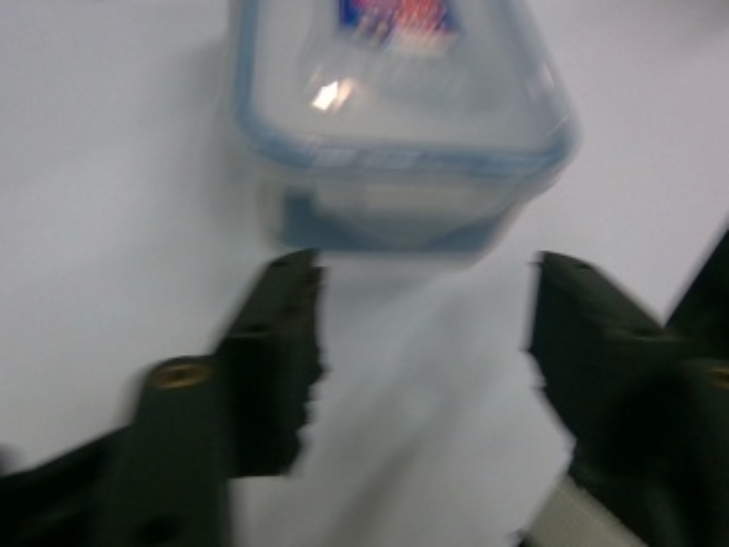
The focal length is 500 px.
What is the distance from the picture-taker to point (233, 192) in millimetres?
173

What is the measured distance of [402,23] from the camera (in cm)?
14.9

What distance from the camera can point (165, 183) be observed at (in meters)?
0.17

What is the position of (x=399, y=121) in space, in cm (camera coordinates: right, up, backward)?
(0.9, 3.8, -12.5)

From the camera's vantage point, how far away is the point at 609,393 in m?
0.07

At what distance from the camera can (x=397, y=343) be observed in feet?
0.49

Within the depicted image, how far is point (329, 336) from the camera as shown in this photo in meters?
0.15

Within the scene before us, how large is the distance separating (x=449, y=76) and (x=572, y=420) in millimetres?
99

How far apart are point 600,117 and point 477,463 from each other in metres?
0.18

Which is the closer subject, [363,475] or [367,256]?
[363,475]

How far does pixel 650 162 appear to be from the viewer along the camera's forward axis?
0.22 m

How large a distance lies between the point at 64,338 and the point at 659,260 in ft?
0.66

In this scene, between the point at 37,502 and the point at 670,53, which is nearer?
the point at 37,502

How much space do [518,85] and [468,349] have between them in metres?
0.08

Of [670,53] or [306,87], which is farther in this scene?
[670,53]

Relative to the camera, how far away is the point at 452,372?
0.478 feet

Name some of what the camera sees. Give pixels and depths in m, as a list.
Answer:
- container (399,126): 0.124 m

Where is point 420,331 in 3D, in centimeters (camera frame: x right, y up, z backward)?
(1.7, -1.8, -15.2)
